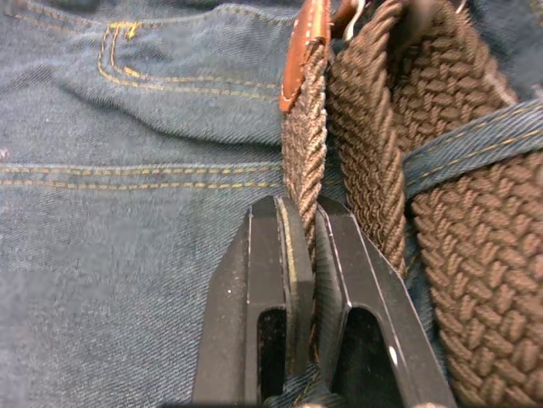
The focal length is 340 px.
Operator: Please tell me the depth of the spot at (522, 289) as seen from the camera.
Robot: 6.8cm
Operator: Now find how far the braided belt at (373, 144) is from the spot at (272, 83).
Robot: 5.9cm
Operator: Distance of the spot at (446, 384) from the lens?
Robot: 5.0cm
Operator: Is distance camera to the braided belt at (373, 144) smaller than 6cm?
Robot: no
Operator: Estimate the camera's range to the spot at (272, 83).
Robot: 12.8cm
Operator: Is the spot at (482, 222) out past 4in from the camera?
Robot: no
